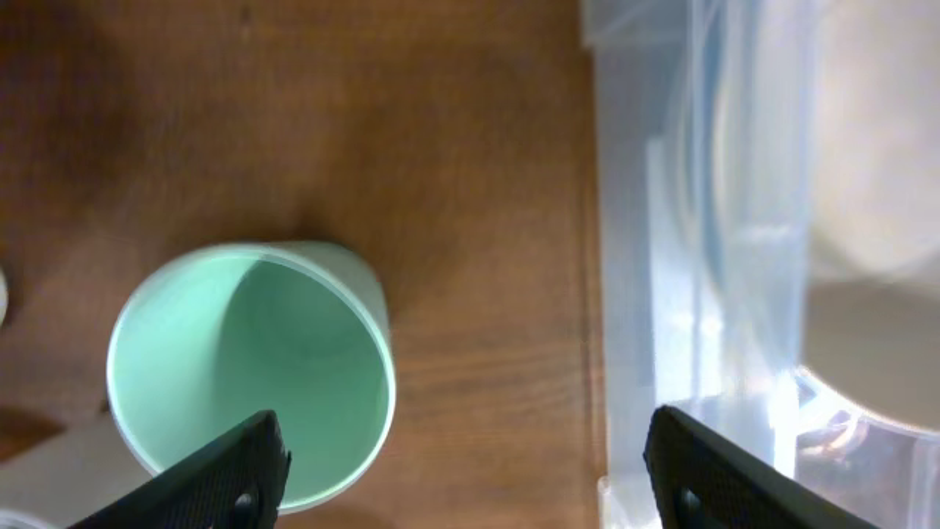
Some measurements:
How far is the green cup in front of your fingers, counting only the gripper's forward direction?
About 9.5 centimeters
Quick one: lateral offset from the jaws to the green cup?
Left by 9.2 centimeters
